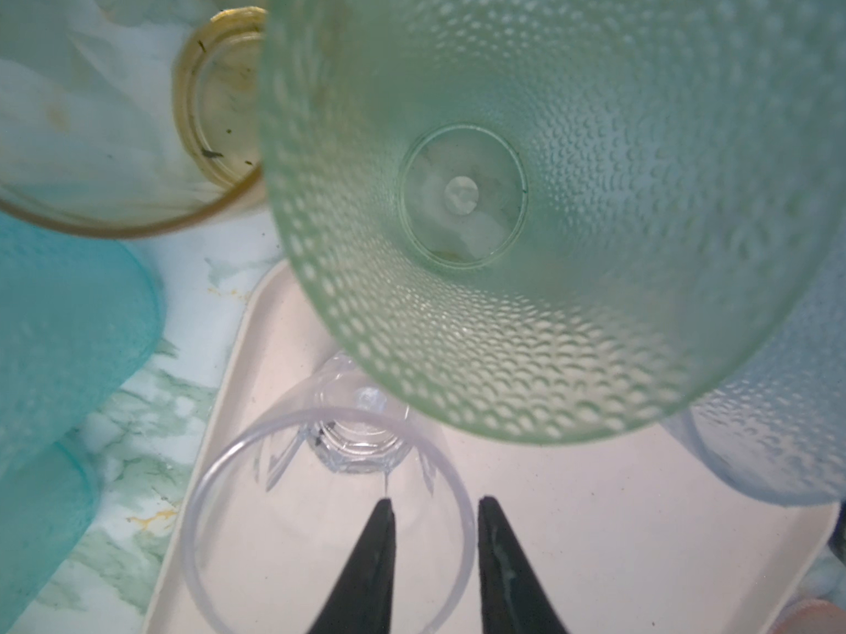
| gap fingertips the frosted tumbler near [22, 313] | 10 centimeters. |
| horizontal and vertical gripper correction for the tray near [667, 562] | Right: 11 centimeters, down: 10 centimeters. |
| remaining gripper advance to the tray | 5 centimeters. |
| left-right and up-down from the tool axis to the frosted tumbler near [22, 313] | Left: 9 centimeters, up: 5 centimeters. |
